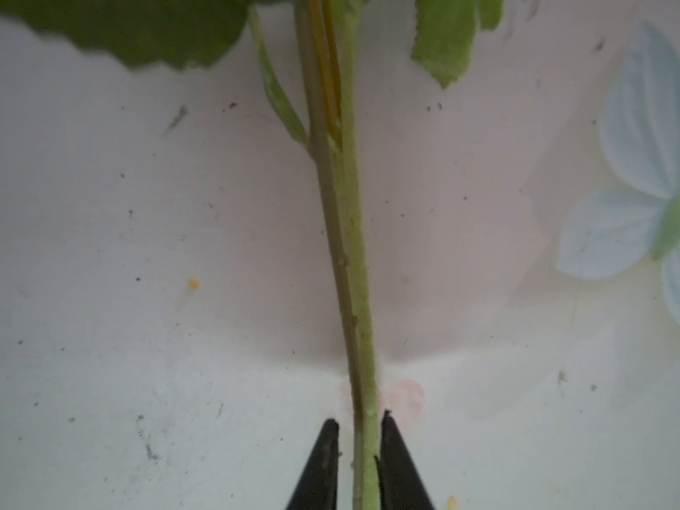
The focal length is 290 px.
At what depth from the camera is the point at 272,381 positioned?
115mm

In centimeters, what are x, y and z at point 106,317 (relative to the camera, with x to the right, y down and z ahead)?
(-8.5, 2.1, 10.9)

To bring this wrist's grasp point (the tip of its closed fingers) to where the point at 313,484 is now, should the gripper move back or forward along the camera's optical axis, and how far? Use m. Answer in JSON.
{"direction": "back", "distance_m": 0.027}

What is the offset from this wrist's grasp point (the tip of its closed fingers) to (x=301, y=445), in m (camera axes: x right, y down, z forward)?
(-0.023, 0.021, 0.027)

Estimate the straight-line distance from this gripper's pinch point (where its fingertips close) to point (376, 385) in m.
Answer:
0.024

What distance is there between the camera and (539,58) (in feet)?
0.316

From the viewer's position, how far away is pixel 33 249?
0.343ft

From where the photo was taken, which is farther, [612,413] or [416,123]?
[612,413]

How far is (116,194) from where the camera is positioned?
102 millimetres

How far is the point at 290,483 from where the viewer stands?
12.3 centimetres

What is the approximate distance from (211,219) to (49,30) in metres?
0.066

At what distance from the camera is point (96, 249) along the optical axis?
0.105 metres

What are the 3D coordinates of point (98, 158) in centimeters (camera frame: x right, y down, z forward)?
(-7.8, -2.9, 10.0)

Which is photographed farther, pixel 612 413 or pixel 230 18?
pixel 612 413

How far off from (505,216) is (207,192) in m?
0.108

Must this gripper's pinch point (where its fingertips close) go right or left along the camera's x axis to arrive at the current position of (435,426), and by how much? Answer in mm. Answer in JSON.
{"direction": "right", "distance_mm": 35}

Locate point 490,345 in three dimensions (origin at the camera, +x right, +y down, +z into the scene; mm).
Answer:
(63, 35, 113)

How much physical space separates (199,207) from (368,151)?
6.1 cm

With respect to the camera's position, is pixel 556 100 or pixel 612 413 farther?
pixel 612 413

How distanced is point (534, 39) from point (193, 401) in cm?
17.5

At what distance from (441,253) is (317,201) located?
0.050m

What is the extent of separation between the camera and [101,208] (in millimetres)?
103

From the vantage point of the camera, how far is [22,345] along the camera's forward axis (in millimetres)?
110

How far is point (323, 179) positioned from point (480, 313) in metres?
0.079

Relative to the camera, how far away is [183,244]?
0.105m
